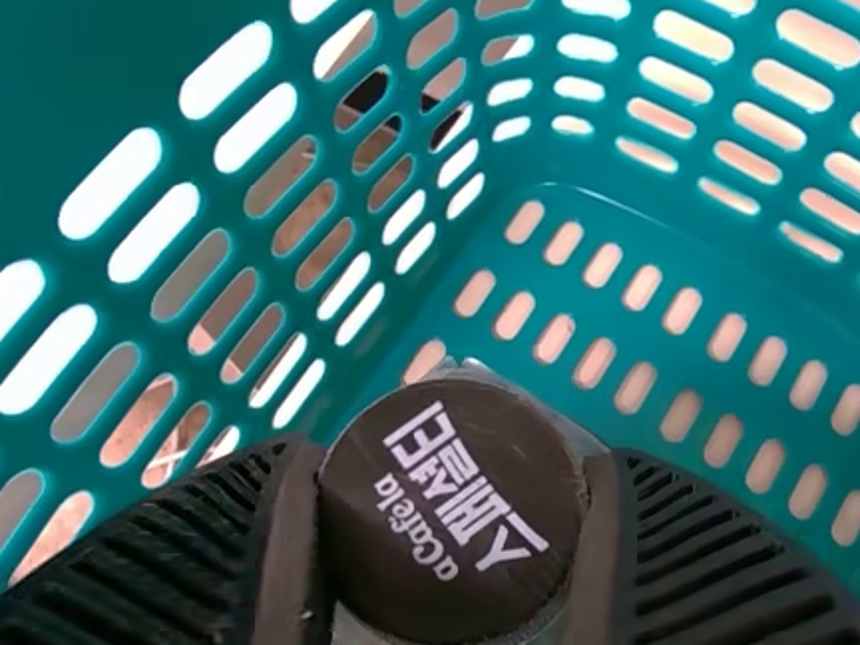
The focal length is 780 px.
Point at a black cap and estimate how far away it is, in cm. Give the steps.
Pixel: (454, 482)
Opposite edges: (322, 507), (582, 518)
Size in pixels = √((582 − 322)² + (518 − 507)²) = 260 px
Real size ≈ 3.8 cm
Depth = focal length × real size ÷ size in pixels = 780 × 3.8 ÷ 260 = 11.4 cm
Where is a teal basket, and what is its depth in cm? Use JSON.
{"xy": [773, 200], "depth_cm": 27.4}
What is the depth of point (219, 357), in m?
0.20
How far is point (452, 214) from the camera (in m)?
0.28
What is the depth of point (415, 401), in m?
0.12
